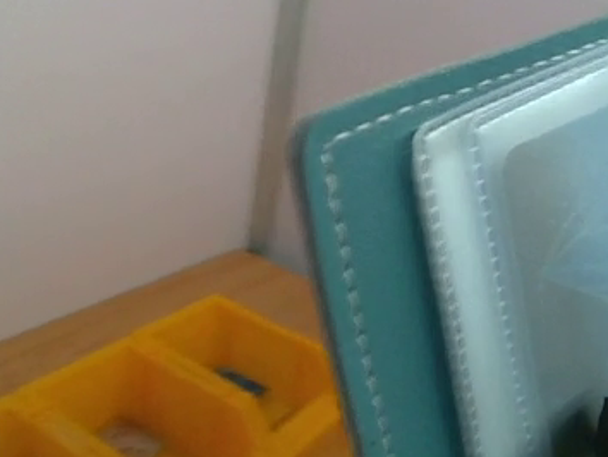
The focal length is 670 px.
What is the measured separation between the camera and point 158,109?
0.79 m

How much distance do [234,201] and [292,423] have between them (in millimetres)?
440

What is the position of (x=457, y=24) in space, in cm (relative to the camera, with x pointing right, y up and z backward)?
(18.2, 24.1, -78.2)

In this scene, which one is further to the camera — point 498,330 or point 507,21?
point 507,21

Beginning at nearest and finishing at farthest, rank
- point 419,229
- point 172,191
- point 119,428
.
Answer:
1. point 419,229
2. point 119,428
3. point 172,191

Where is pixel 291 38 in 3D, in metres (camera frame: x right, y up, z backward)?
(-0.018, 0.260, -0.906)

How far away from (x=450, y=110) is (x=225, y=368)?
66.7 centimetres

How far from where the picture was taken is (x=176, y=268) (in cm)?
91.9

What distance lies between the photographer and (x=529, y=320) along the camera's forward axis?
0.09 meters

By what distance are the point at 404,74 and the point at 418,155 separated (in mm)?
795

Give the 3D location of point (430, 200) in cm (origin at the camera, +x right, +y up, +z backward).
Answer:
(1.4, 0.3, -7.4)

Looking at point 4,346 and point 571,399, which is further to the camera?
point 4,346

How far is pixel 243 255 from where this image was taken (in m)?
0.99

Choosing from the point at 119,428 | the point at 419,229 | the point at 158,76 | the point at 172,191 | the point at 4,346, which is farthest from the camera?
the point at 172,191

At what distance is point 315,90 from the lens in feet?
3.01

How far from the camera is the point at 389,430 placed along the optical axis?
0.08 meters

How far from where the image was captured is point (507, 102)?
7.8cm

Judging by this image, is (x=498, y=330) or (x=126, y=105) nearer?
(x=498, y=330)

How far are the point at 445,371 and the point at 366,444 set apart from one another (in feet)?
0.04

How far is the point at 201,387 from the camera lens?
0.57 metres

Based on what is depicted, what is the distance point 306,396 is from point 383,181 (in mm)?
618

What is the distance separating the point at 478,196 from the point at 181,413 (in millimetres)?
555

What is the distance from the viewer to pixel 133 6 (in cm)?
70.2
